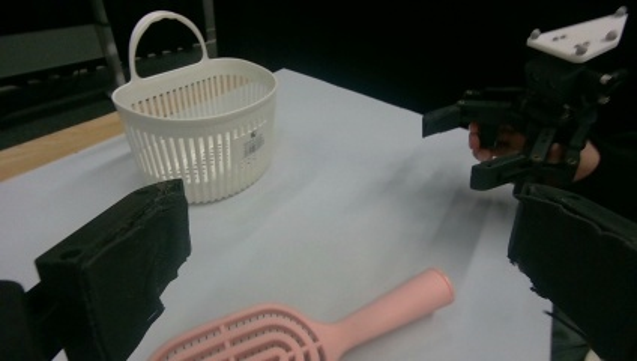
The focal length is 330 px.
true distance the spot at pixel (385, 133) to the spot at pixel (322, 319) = 31.4 cm.
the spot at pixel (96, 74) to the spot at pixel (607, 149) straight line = 204.3 cm.
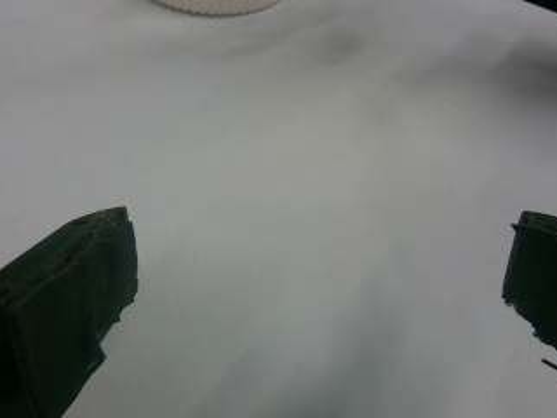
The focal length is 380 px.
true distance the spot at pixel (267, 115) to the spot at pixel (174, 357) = 15.3 cm.
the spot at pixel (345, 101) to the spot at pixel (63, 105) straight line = 17.5 cm.
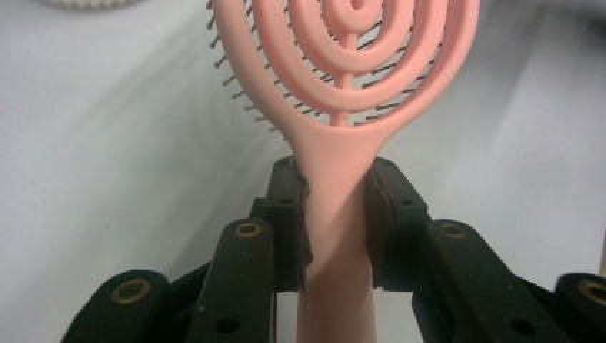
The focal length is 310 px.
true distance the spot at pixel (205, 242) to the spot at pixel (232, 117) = 6.8 cm.
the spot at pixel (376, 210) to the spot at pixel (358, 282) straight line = 2.4 cm.
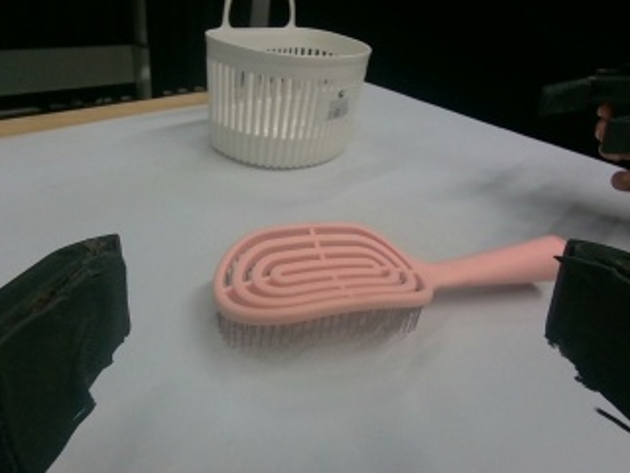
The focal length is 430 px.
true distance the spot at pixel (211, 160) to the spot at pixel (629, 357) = 35.5 cm.
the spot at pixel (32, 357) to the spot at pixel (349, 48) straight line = 43.5 cm.
